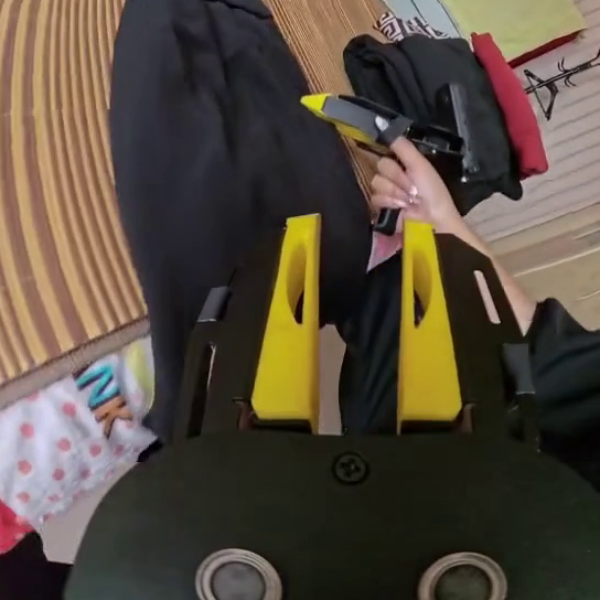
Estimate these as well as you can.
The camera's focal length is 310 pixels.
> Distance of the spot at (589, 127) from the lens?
4.7 ft
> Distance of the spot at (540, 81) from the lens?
4.7 ft
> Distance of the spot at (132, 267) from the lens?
0.6 ft
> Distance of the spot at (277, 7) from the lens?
1.2 ft
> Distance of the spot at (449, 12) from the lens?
4.3 ft
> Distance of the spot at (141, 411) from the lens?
0.7 ft
